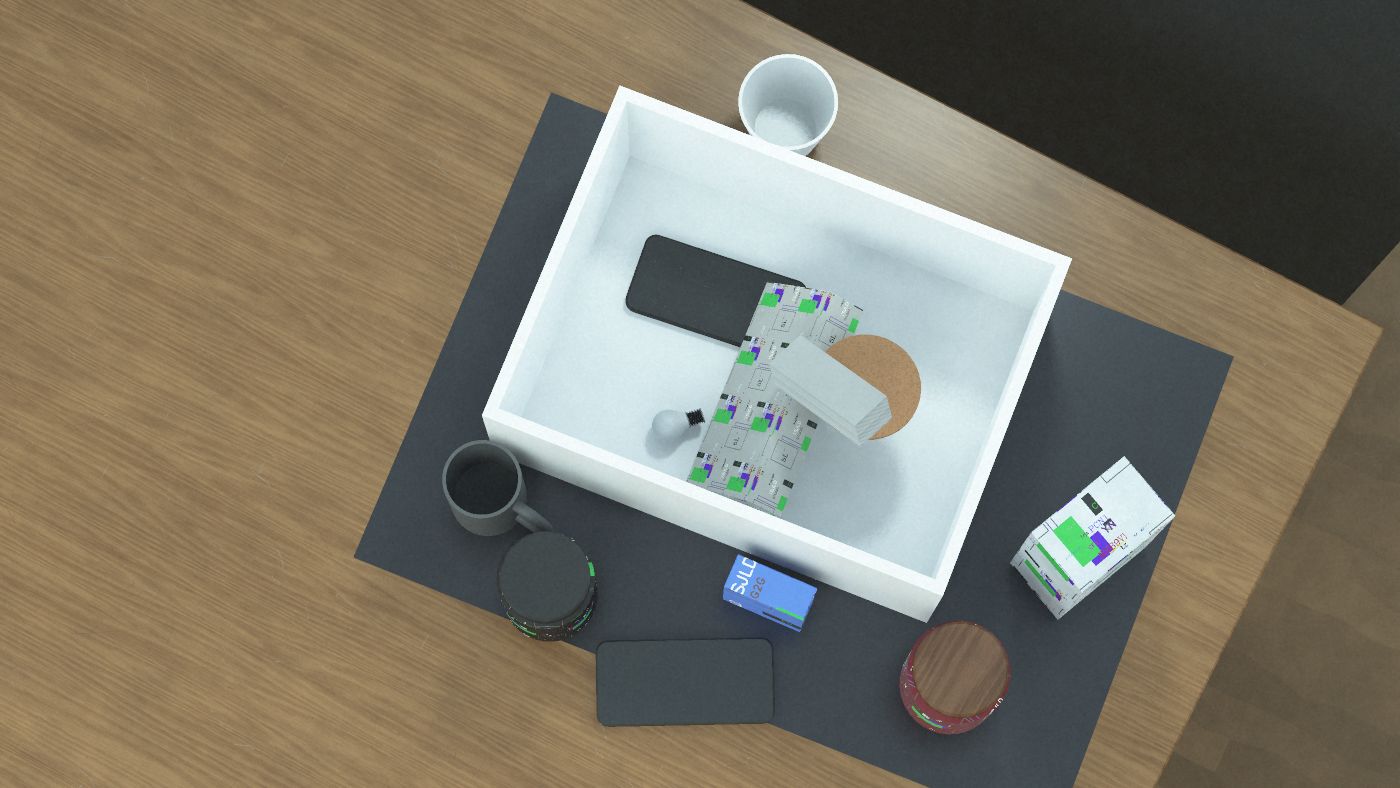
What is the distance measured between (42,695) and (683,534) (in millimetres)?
562

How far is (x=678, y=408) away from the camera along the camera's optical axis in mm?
2741

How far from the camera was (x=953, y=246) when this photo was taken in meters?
2.661

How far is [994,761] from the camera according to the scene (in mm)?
2685

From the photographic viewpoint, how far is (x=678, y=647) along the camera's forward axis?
269.5 centimetres

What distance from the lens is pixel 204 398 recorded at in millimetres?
2744

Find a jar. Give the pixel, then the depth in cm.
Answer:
[547, 586], 259.7 cm

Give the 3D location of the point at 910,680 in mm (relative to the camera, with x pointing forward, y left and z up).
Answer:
(2594, -172, -235)

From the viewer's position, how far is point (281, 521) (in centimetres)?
272.3

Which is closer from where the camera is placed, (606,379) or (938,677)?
(938,677)

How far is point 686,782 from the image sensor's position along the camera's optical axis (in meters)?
2.681

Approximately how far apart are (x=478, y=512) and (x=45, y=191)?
0.479 m

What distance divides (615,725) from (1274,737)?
978 mm

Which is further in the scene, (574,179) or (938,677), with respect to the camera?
(574,179)

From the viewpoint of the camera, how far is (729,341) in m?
2.746

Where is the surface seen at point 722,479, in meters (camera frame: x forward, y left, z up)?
(2.665, -0.019, -0.072)

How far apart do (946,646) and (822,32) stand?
106.9cm

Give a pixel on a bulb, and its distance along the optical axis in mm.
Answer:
(674, 424), 2710 mm
